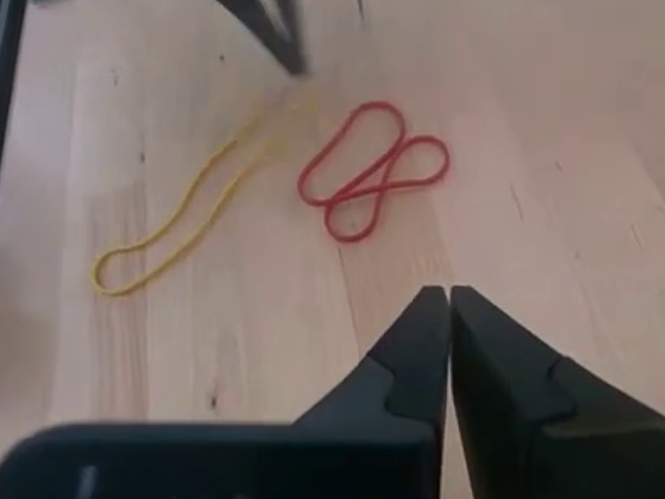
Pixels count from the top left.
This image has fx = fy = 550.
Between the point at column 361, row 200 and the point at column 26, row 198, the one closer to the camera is the point at column 361, row 200.
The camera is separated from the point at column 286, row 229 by 26 cm.
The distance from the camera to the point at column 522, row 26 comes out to 27 cm.
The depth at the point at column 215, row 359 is 24 cm.
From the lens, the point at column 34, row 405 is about 26 cm away.
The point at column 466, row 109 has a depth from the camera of 26 cm.
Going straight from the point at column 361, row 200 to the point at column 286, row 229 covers 4 cm.
